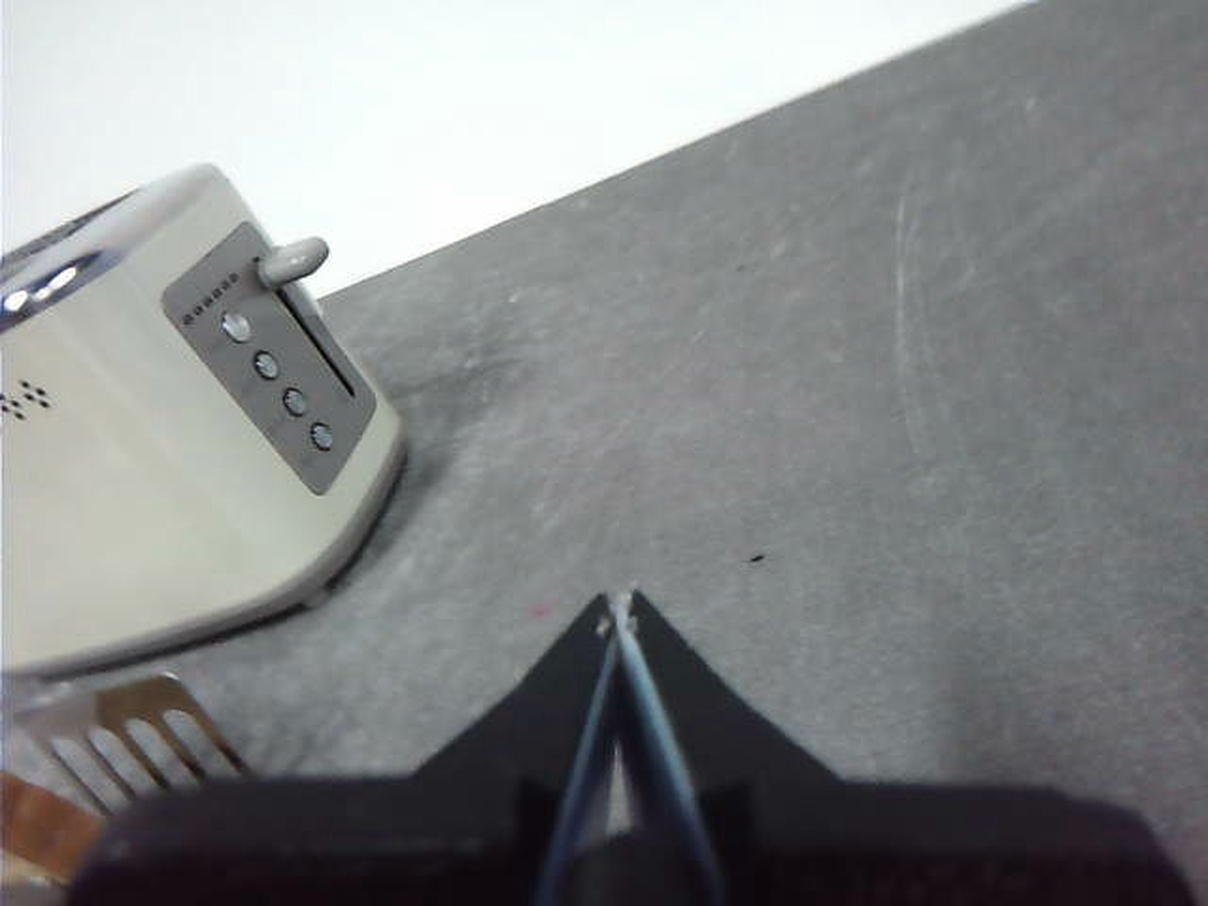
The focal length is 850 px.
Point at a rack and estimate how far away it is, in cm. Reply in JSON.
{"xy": [142, 746], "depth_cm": 34.3}
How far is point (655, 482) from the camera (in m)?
0.371
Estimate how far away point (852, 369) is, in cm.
37.6
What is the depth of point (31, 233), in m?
0.834
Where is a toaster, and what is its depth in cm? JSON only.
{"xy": [151, 453], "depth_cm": 34.4}
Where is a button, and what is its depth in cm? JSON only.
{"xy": [236, 327], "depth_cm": 37.0}
